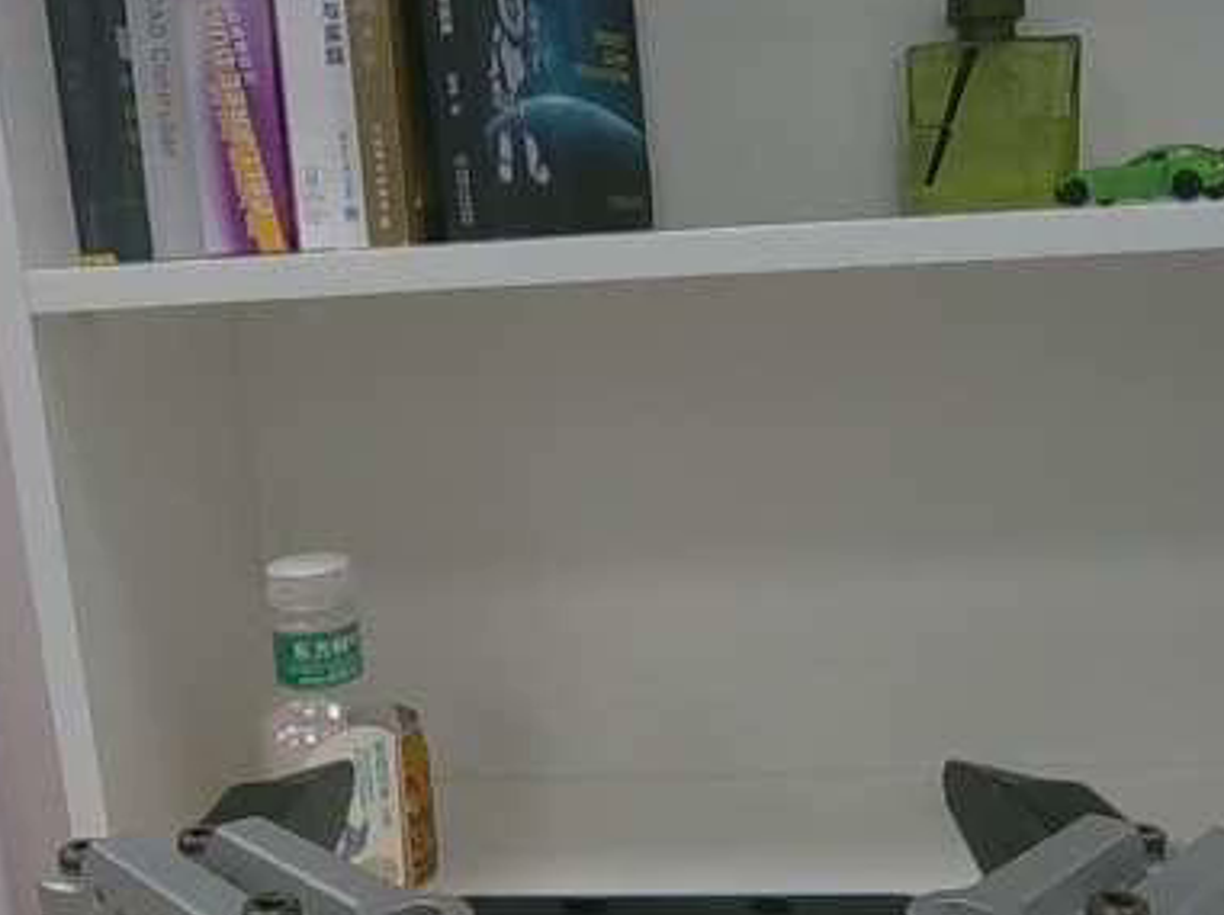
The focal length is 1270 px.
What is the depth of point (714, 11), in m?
0.671
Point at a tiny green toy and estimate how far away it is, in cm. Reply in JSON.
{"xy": [1170, 171], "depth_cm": 49.6}
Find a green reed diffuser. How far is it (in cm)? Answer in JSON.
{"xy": [991, 91], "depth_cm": 63.9}
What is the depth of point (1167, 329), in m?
0.693
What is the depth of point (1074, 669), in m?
0.737
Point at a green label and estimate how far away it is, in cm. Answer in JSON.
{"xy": [329, 656], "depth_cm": 55.6}
